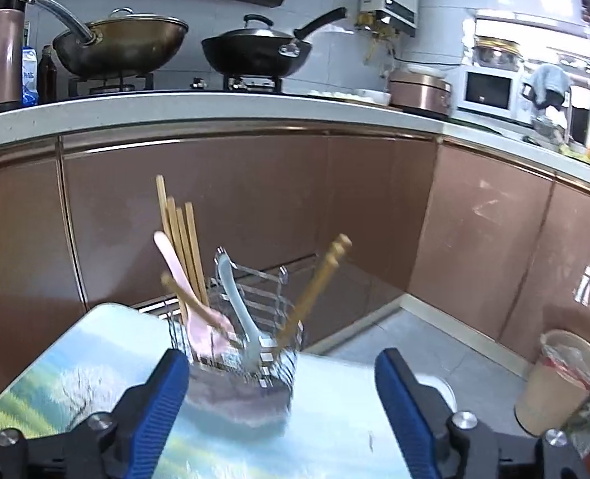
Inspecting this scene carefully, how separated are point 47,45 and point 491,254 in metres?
1.541

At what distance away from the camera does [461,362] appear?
3.627 ft

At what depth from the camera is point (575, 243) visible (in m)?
0.811

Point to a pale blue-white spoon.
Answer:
[240, 313]

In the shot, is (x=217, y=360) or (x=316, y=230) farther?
(x=316, y=230)

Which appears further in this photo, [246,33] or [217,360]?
[246,33]

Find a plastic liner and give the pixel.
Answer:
[571, 357]

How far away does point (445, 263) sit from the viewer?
1217mm

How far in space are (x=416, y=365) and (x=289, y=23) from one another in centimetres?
138.8

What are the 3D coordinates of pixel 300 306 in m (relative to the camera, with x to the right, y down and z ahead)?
(0.004, 0.057, 0.286)

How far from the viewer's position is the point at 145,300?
59.3 cm

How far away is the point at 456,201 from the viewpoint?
3.707 ft

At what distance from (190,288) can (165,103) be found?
0.313m

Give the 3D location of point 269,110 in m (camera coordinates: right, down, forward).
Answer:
(-0.046, -0.248, 0.619)

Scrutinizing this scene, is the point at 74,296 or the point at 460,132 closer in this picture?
the point at 74,296

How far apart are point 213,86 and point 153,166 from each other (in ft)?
2.314

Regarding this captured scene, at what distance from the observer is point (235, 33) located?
765 mm

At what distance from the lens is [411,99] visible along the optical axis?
4.677ft

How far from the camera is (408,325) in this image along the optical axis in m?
1.307
